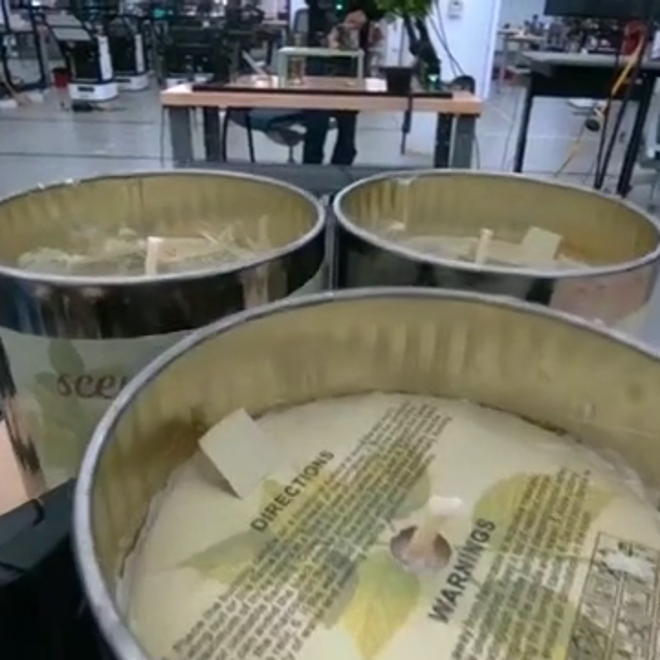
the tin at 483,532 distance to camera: 3 inches
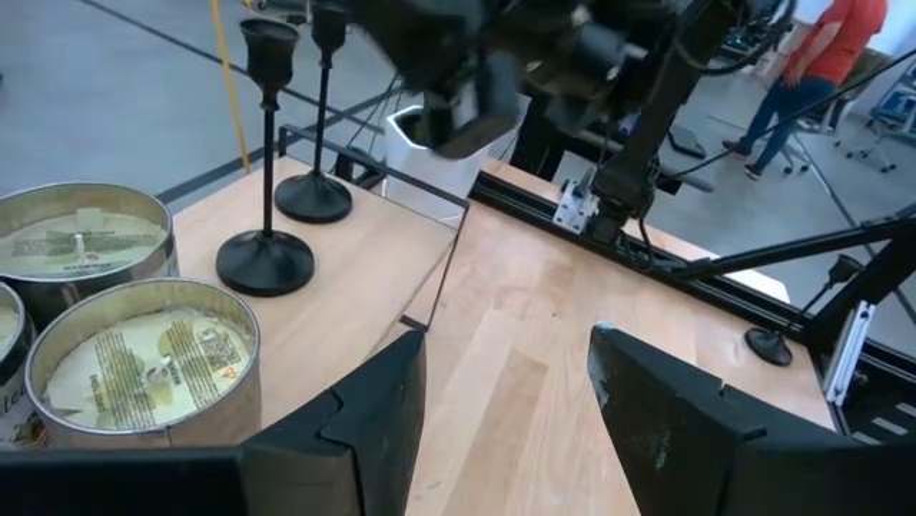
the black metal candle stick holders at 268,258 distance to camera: 13 inches
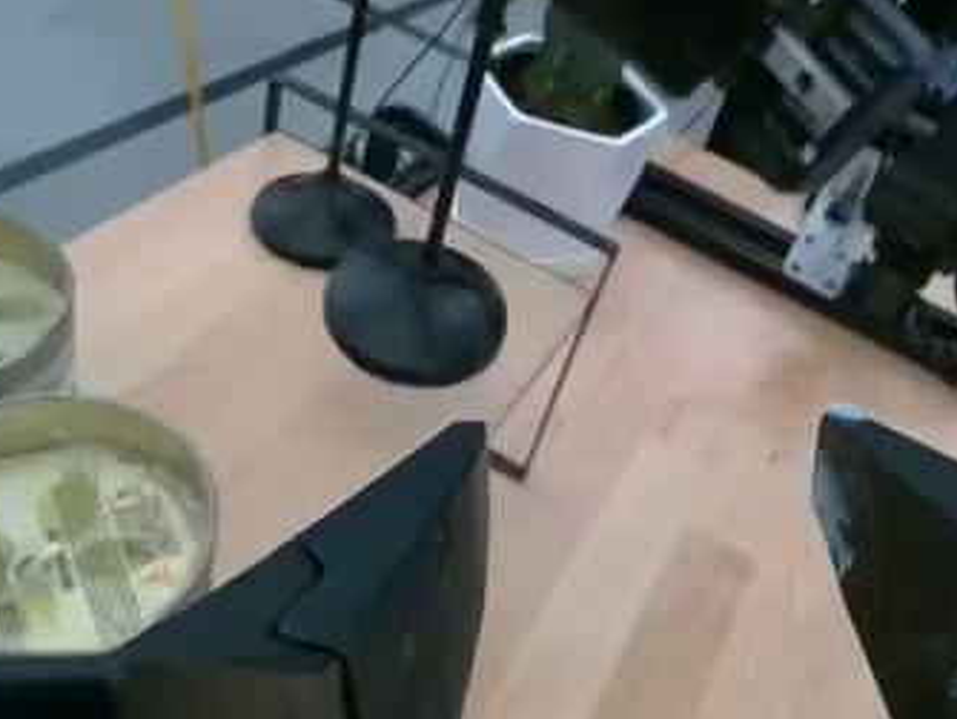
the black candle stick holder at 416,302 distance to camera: 13 inches
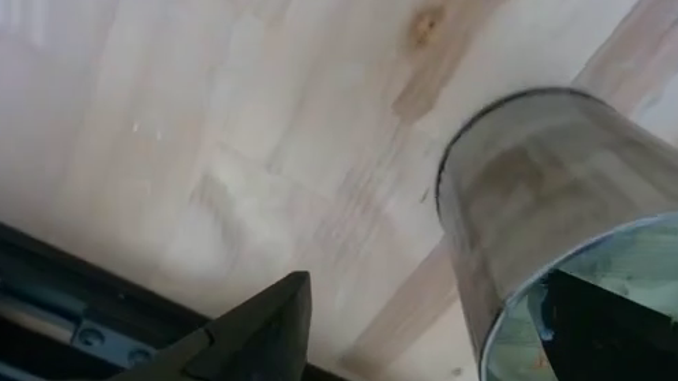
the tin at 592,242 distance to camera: 3 inches
